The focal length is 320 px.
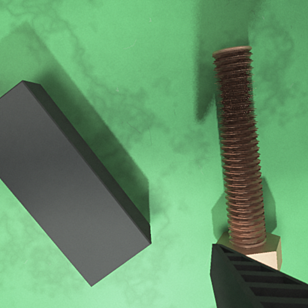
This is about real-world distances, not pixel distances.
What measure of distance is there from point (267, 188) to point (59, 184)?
116 mm

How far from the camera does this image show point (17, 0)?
16.7cm

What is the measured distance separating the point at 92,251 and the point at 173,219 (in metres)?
0.052

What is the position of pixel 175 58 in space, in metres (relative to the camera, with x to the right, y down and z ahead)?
(0.012, -0.051, 0.174)

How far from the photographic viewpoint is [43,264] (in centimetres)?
18.8

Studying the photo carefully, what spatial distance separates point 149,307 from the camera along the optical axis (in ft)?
0.637

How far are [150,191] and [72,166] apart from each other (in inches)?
2.00

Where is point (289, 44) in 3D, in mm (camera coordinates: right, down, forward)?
(73, -59, 175)

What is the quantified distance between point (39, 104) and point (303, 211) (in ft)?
0.514

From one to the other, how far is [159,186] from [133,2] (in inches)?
3.96

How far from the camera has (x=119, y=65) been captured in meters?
0.173

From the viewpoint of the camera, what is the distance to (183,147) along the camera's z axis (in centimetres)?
18.1

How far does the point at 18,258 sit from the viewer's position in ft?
0.612

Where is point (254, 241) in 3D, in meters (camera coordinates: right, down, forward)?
(0.051, 0.045, 0.165)

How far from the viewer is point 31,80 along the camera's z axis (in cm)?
17.3

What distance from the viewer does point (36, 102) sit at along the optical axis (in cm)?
14.8

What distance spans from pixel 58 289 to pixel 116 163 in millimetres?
84

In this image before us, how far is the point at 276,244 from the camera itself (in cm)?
16.6
